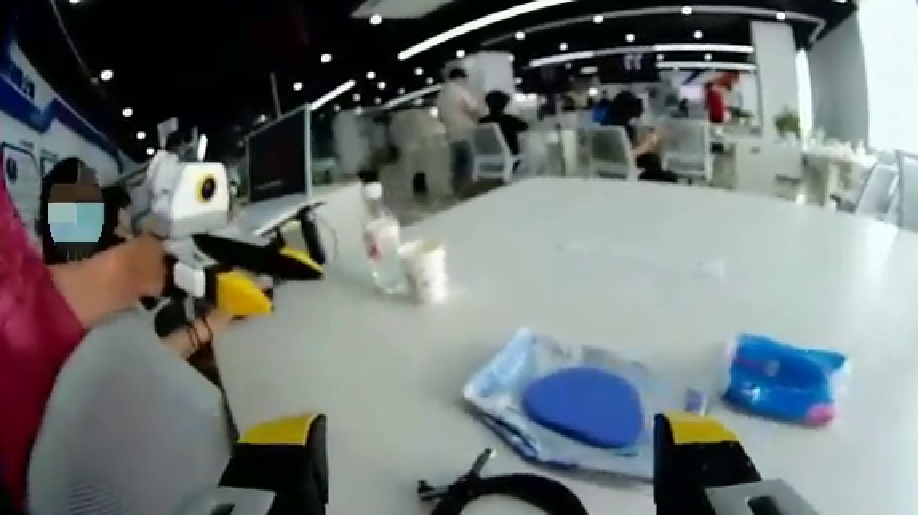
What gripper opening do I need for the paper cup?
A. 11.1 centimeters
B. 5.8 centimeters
B
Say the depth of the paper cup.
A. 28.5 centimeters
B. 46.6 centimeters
B
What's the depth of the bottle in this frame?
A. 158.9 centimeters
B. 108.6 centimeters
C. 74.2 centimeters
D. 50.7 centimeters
D
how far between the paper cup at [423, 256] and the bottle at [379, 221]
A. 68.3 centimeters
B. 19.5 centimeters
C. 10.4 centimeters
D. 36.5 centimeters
C
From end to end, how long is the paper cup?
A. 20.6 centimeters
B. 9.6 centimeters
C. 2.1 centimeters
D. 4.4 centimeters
B
